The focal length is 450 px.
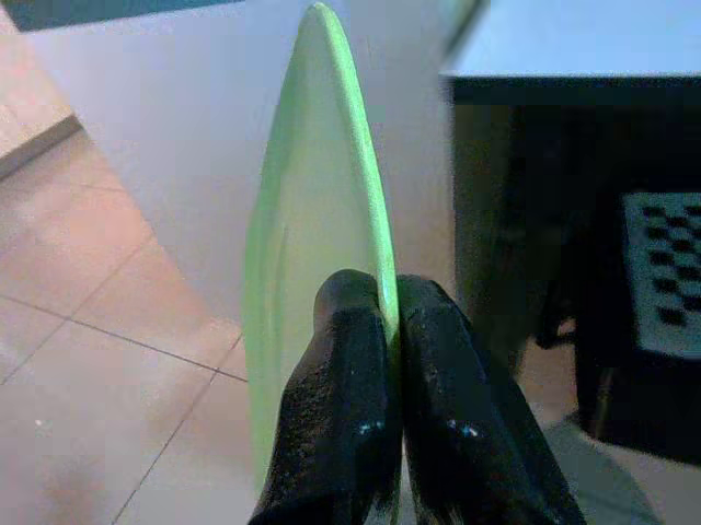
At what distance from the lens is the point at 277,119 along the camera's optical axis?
202 millimetres

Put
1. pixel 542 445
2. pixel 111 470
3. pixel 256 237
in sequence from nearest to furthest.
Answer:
pixel 542 445 → pixel 256 237 → pixel 111 470

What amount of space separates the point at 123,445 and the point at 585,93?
1.013 meters

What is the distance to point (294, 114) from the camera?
18.2 centimetres

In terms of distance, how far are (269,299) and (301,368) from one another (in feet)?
0.547

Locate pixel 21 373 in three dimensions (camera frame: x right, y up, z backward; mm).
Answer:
(-792, -279, -1071)

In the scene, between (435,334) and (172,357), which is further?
(172,357)

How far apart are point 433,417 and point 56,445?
44.56 inches

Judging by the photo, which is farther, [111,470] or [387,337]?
[111,470]

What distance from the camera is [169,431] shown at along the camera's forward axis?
0.917m

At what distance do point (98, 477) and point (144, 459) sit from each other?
91 mm

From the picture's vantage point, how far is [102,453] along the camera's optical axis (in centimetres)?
90.4

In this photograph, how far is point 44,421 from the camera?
968mm

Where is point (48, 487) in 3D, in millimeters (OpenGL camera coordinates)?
(-591, -451, -874)

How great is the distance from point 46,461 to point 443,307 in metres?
1.125

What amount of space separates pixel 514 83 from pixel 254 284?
0.643 ft

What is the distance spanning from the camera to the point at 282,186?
206 millimetres

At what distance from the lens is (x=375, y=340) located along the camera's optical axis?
0.223 feet

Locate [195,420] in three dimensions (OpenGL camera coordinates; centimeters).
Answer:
(-32.2, -34.0, -92.6)

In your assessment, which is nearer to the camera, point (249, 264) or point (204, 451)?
point (249, 264)

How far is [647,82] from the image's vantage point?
0.233 meters

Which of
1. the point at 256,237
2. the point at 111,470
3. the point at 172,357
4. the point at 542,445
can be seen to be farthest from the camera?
the point at 172,357

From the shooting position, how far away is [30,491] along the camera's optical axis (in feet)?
2.866
